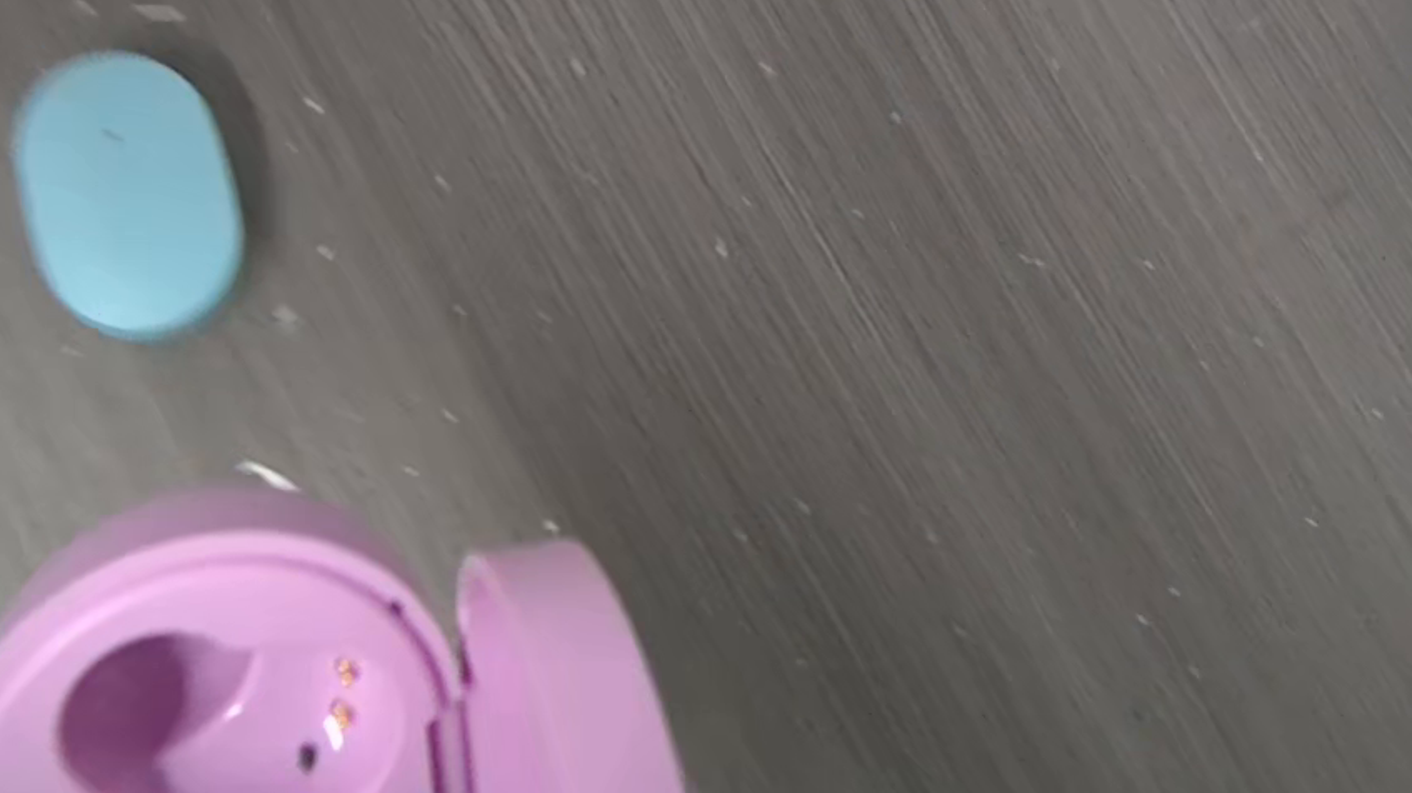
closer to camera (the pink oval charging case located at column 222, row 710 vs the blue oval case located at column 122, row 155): pink oval charging case
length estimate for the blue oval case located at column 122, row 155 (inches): 2.3
